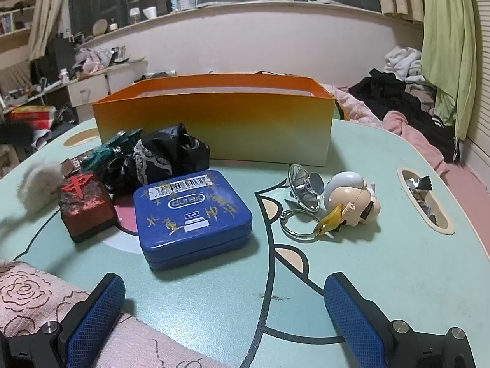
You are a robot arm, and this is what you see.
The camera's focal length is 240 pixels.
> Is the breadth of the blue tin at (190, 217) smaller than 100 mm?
Yep.
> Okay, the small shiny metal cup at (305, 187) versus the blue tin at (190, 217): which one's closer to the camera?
blue tin
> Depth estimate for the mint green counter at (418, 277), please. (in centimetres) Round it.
11
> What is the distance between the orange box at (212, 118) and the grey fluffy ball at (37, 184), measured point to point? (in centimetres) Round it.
17
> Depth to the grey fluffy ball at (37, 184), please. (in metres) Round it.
0.17
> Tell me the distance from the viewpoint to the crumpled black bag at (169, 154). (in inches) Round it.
7
